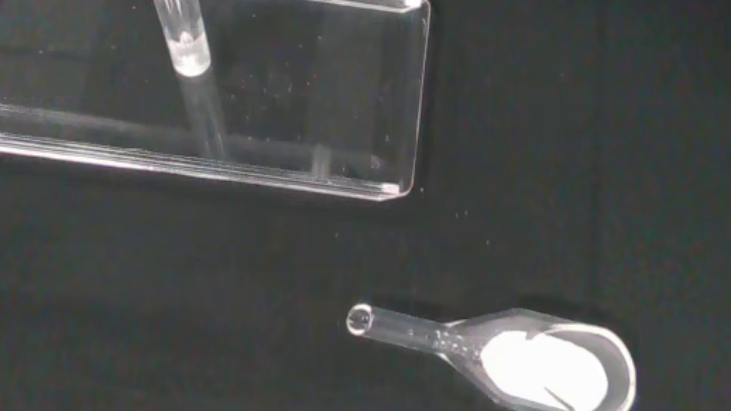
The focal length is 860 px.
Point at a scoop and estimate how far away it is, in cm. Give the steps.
Pixel: (548, 366)
Edges: (348, 320), (635, 387)
Size in pixels = sqrt((635 - 348)^2 + (387 - 320)^2) = 295 px
Real size ≈ 10.7 cm
Distance = focal length * real size / size in pixels = 860 * 10.7 / 295 = 31.2 cm
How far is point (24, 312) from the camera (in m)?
0.326
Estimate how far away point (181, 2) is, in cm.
31.4
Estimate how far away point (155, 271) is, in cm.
33.5
